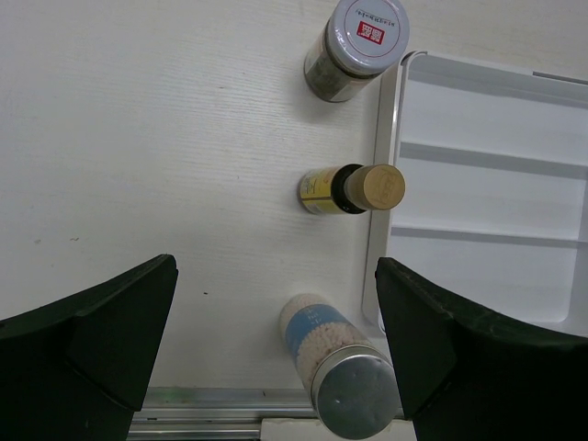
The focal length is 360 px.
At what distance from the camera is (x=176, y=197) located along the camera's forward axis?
0.341 meters

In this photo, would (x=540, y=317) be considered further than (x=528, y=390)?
Yes

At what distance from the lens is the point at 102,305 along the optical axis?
9.4 centimetres

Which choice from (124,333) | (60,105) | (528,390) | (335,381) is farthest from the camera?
(60,105)

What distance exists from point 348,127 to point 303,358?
228 mm

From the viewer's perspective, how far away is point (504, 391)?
6.0 cm

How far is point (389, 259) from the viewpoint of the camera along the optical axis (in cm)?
13.7

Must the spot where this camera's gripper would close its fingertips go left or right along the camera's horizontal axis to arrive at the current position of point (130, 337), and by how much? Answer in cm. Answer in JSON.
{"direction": "left", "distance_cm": 4.3}

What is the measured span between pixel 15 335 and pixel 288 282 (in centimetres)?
30.6

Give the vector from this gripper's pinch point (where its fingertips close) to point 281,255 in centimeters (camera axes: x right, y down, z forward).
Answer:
(0.0, 1.5, 21.3)

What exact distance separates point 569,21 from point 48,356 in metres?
0.556

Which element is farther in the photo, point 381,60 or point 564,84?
point 564,84

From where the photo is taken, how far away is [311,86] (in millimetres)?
351

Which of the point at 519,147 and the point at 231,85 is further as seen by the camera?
the point at 519,147

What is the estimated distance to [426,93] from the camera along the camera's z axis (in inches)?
14.63

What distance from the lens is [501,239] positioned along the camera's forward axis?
0.401 metres

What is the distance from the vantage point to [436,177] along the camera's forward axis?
0.381 metres

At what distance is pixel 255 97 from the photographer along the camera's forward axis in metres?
0.348

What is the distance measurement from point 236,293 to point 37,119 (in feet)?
0.782

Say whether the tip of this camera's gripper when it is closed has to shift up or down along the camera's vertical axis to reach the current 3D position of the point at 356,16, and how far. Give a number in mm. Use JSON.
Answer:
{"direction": "up", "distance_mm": 170}

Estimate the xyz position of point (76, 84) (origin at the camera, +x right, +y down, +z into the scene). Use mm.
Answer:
(-188, -125, 319)

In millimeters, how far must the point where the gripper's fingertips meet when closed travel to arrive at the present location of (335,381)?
115

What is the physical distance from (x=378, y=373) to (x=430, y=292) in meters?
0.149

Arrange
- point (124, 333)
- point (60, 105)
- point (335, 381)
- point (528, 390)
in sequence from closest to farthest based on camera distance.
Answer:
point (528, 390)
point (124, 333)
point (335, 381)
point (60, 105)

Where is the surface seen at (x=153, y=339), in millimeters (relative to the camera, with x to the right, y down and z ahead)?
(-48, 41, 128)

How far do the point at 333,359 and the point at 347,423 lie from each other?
4.0 cm

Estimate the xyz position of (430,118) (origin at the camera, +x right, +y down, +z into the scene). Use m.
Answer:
(0.150, -0.111, 0.374)
